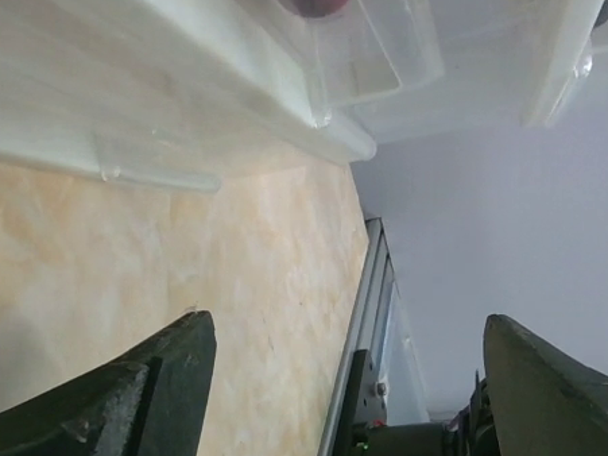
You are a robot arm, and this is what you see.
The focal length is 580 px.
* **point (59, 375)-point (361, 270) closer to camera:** point (59, 375)
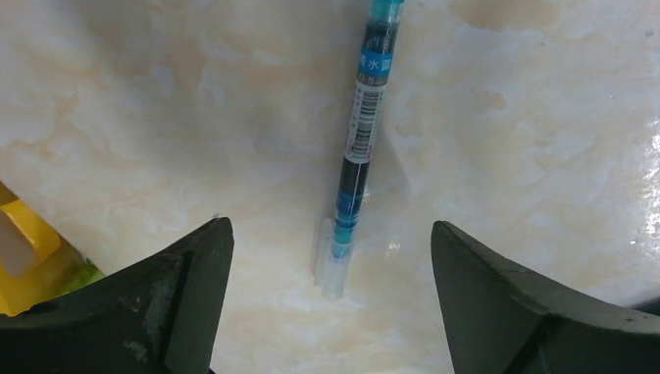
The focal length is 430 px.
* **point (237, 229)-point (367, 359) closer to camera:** point (237, 229)
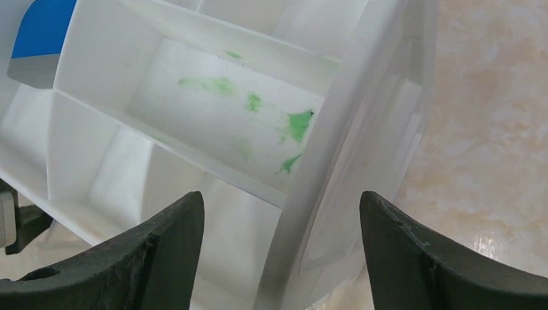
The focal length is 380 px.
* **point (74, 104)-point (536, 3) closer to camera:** point (74, 104)
